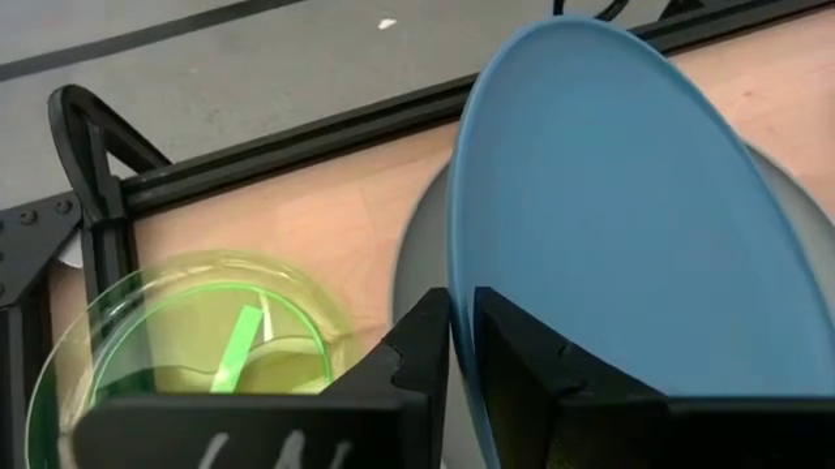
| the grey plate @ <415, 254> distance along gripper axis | 134 mm. |
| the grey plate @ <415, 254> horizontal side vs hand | Left. |
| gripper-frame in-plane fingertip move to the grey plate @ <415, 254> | 14 mm left; 38 mm down. |
